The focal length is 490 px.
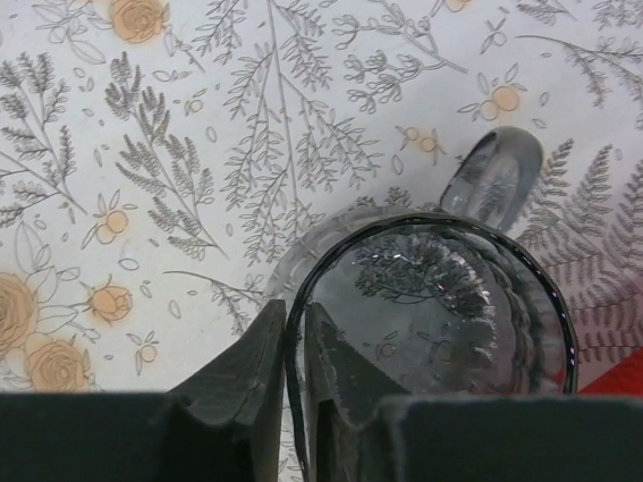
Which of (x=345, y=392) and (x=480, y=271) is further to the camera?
(x=480, y=271)

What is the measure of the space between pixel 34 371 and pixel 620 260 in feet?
0.898

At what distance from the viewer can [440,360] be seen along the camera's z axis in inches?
6.67

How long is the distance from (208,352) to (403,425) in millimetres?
201

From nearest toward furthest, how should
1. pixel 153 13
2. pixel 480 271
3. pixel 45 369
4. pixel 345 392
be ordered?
pixel 345 392 < pixel 480 271 < pixel 45 369 < pixel 153 13

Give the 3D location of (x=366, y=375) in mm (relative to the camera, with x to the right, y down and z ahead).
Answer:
(8, 24, 88)

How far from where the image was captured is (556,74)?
23.9 cm

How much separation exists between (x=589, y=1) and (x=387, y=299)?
187mm

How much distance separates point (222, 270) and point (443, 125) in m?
0.124

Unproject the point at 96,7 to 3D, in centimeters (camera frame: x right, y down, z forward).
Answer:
(-11.3, -11.8, 24.3)

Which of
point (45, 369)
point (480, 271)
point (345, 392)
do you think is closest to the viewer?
point (345, 392)

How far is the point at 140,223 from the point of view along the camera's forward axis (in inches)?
8.98

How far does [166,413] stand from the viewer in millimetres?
33

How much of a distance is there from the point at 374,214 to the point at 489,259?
80 millimetres

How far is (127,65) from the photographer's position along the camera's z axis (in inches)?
9.41

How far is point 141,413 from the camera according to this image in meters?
0.032

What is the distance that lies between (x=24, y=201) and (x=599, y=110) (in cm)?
27.7

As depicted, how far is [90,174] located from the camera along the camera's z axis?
231mm

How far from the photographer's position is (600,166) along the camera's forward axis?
233 millimetres

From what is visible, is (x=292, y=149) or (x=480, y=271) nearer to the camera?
(x=480, y=271)

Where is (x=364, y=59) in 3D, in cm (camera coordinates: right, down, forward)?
(2.0, -8.8, 24.0)

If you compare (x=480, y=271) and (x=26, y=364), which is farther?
(x=26, y=364)

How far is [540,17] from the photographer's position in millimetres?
243
